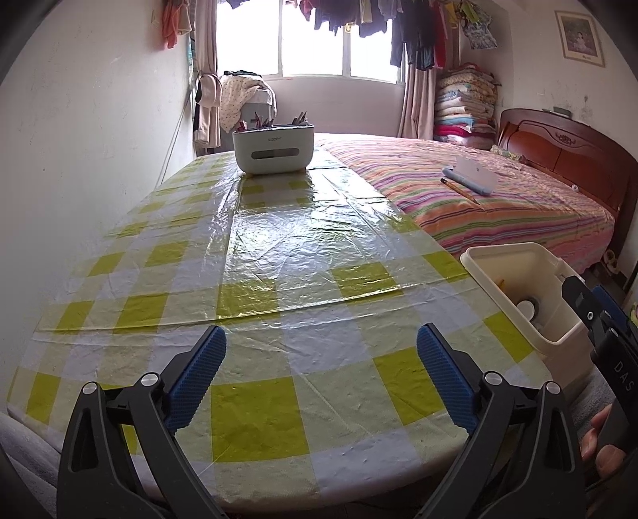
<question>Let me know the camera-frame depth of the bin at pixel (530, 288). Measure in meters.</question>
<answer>0.308m</answer>
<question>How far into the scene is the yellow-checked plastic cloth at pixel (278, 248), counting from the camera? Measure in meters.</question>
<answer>0.287m</answer>
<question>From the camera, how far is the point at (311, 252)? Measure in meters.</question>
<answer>0.278m</answer>
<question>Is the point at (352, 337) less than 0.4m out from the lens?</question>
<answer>yes</answer>
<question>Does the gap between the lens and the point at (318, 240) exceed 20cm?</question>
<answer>yes</answer>
